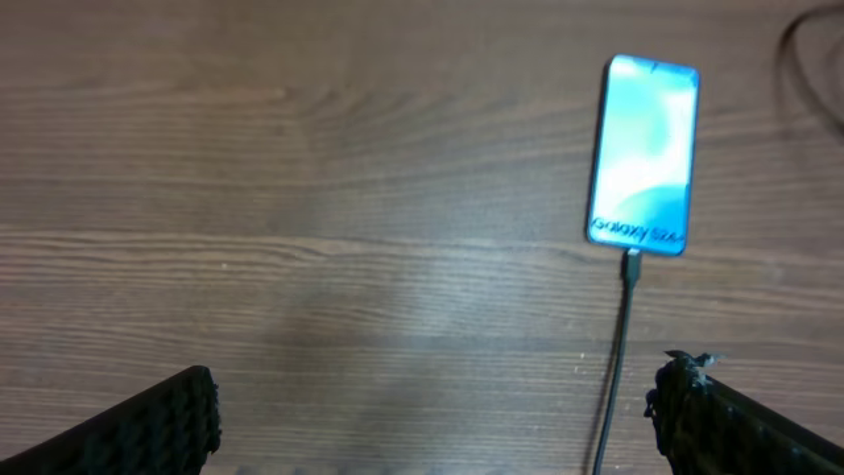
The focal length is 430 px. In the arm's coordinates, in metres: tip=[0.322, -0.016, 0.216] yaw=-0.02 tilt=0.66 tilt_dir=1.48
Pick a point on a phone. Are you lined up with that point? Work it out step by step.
Phone: at (640, 199)
Spot straight below the gripper: (404, 345)
Gap right in the picture: about 0.181 m
Gap up in the picture: about 0.112 m
Picture right, in the arm's axes = (cos(yaw), sin(yaw)) = (cos(-0.02), sin(-0.02)) = (1.000, -0.020)
Picture up, in the arm's axes = (-sin(yaw), cos(yaw)) = (0.020, 1.000)
Move = gap right * picture right + gap up * picture up = 0.181 * (1.000, -0.020) + 0.112 * (0.020, 1.000) = (0.183, 0.108) m
Goal = tip + move = (0.322, -0.016) + (0.183, 0.108) = (0.505, 0.092) m
Distance to move = sqrt(0.183^2 + 0.108^2) = 0.212 m
Lined up (within 0.02 m)? 0.212 >= 0.02, so no
